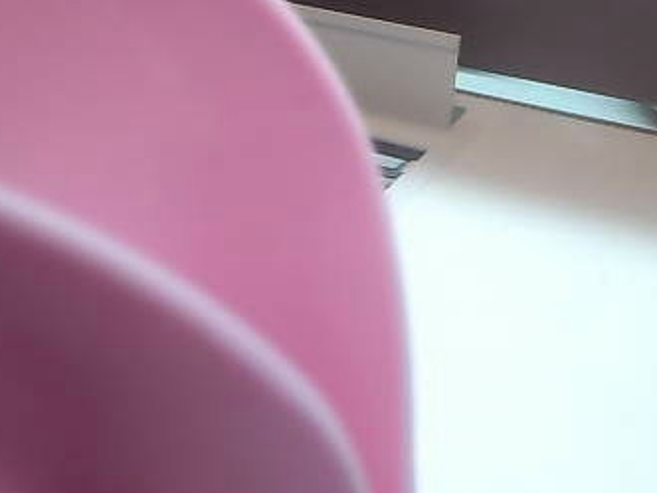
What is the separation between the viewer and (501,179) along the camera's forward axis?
0.459m

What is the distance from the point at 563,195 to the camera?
0.444 meters

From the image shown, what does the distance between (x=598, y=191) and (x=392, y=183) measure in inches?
4.12

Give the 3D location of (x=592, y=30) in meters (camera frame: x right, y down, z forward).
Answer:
(0.144, -0.118, 0.477)

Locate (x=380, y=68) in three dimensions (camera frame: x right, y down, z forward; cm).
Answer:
(3.0, -10.2, 50.9)

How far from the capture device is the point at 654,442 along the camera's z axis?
305 mm

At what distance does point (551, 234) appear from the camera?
41.5 centimetres

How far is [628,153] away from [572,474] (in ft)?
0.774

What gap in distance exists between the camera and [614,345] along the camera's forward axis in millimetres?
347

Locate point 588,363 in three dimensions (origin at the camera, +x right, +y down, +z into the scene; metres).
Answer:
(0.099, 0.045, 0.340)

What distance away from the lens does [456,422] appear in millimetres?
317

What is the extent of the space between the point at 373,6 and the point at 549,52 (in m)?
0.112

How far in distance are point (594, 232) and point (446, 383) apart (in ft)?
0.421

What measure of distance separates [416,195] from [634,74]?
14.5 centimetres

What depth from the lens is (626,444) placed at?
1.000ft

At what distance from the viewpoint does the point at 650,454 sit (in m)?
0.301

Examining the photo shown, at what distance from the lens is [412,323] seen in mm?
363
